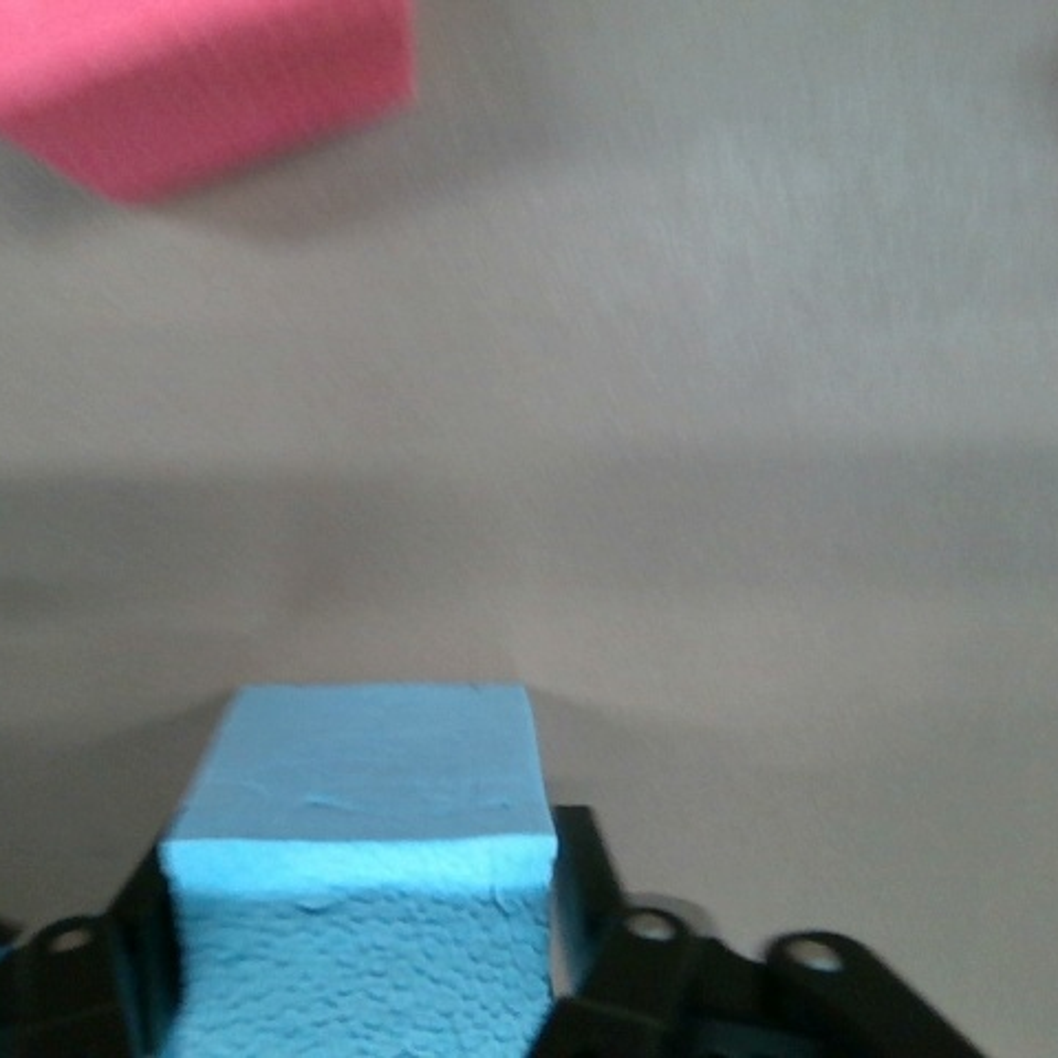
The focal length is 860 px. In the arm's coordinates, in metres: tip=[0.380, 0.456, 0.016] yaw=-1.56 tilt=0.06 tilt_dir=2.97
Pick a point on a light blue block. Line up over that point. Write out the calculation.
Light blue block: pixel (358, 854)
Where the gripper would land: (383, 842)
Offset right in the picture ≈ -0.001 m
Offset up in the picture ≈ 0.021 m
Picture right, in the arm's axes = (cos(yaw), sin(yaw)) = (cos(-1.56), sin(-1.56)) = (0.011, -1.000)
Picture up, in the arm's axes = (-sin(yaw), cos(yaw)) = (1.000, 0.011)
Move = offset right * picture right + offset up * picture up = -0.001 * (0.011, -1.000) + 0.021 * (1.000, 0.011) = (0.021, 0.001) m
Goal = tip + move = (0.380, 0.456) + (0.021, 0.001) = (0.401, 0.457) m
Length of the move = sqrt(0.021^2 + 0.001^2) = 0.021 m
Lined up to begin with (within 0.02 m)? 0.021 >= 0.02, so no
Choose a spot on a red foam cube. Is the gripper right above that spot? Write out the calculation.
Red foam cube: pixel (142, 98)
Where the gripper would land: (383, 842)
Offset right in the picture ≈ -0.028 m
Offset up in the picture ≈ 0.125 m
Picture right, in the arm's axes = (cos(yaw), sin(yaw)) = (cos(-1.56), sin(-1.56)) = (0.011, -1.000)
Picture up, in the arm's axes = (-sin(yaw), cos(yaw)) = (1.000, 0.011)
Move = offset right * picture right + offset up * picture up = -0.028 * (0.011, -1.000) + 0.125 * (1.000, 0.011) = (0.125, 0.029) m
Goal = tip + move = (0.380, 0.456) + (0.125, 0.029) = (0.505, 0.485) m
Length of the move = sqrt(0.125^2 + 0.029^2) = 0.128 m
Lined up (within 0.02 m)? 0.128 >= 0.02, so no
